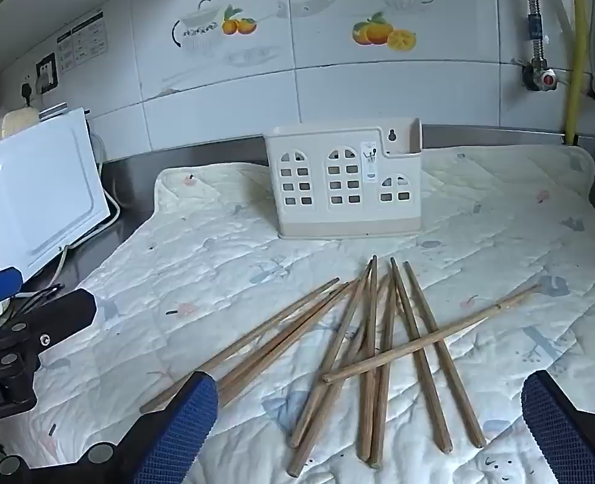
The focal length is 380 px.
(1) Say the depth of the surface at (211, 310).
Solution: 0.385 metres
(2) Can you measure the surface at (320, 69) to the surface at (211, 310)?
Solution: 0.418 metres
(3) How much extra distance from the camera does the surface at (531, 84) have compared with the surface at (420, 278)?
Solution: 0.093 metres
(4) Which is further into the scene, the surface at (225, 330) or the surface at (275, 451)?
Solution: the surface at (225, 330)
(5) I want to know how far the surface at (320, 69) is from the camera.
Solution: 0.572 metres
